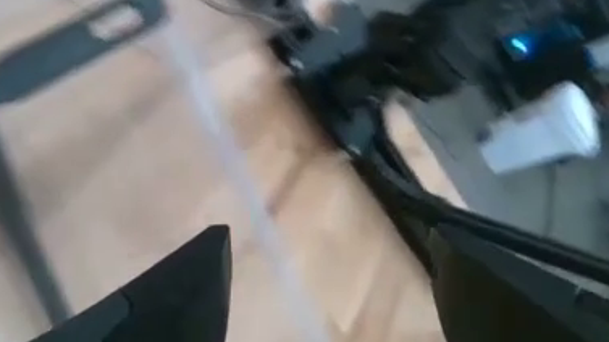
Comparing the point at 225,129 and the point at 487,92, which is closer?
the point at 225,129

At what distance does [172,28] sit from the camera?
43.6cm

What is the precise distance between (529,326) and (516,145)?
138.65 inches

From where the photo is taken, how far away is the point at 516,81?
3.904 meters

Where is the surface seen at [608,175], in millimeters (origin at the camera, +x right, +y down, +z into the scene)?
(2788, 36, 4876)

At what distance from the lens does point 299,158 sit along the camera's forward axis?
0.512 m

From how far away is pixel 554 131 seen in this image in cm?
317.7

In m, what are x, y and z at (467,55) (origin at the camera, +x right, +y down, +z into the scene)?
(0.146, -0.104, 0.473)

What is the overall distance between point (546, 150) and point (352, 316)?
3.123 metres

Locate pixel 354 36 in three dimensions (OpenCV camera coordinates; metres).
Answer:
(0.057, -0.156, 0.602)

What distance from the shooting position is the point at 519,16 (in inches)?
148.45

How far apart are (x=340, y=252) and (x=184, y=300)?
17.57 inches

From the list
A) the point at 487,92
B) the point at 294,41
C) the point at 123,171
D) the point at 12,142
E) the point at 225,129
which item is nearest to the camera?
the point at 12,142

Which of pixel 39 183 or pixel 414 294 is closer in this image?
pixel 39 183

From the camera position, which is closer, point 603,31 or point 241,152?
point 241,152

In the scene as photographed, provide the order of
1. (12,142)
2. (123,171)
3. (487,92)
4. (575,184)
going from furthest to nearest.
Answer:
(575,184)
(487,92)
(123,171)
(12,142)

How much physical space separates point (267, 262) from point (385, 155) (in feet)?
0.766

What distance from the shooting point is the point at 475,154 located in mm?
3343

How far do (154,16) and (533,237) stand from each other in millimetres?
468

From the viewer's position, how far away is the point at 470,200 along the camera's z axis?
10.031ft

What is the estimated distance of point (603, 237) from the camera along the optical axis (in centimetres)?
444.9

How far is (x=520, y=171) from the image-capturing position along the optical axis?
3913 mm

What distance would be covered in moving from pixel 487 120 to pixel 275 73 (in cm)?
346.1
